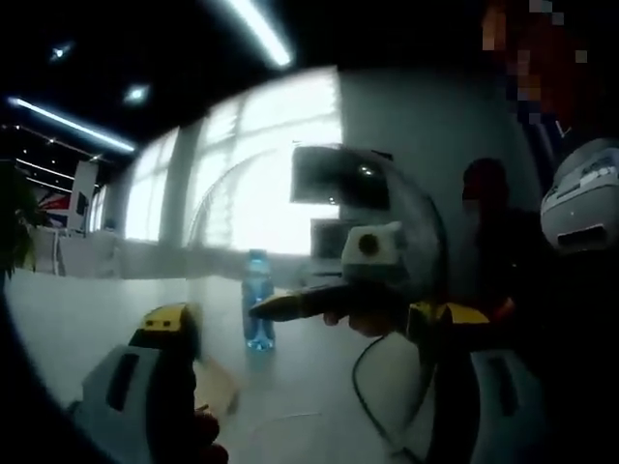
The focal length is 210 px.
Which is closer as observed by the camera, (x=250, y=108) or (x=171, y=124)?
(x=250, y=108)

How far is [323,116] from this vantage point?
5.402 feet

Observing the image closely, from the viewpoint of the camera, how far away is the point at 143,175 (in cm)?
283.9

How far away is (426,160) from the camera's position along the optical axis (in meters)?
1.236

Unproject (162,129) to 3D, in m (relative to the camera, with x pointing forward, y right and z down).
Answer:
(2.720, -2.843, -1.799)

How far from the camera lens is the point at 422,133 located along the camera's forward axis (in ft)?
4.157

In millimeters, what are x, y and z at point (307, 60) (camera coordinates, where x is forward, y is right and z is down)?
(1857, -90, -1970)

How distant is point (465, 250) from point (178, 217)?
115.23 inches

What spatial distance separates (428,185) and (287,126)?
1.343 meters

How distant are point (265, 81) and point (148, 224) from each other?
273.9 centimetres

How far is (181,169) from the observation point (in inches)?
91.69

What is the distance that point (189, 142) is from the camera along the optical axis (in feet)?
7.814

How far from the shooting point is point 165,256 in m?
2.144

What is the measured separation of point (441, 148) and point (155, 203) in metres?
3.659

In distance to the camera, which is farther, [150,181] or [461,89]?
[150,181]

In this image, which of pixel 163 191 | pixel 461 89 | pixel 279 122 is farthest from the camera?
pixel 163 191

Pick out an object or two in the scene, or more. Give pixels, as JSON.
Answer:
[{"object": "blue Mizone bottle", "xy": [257, 300]}, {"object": "black cable", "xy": [358, 388]}, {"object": "white table", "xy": [87, 319]}, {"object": "cover", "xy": [387, 193]}]

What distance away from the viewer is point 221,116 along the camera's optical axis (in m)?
2.180
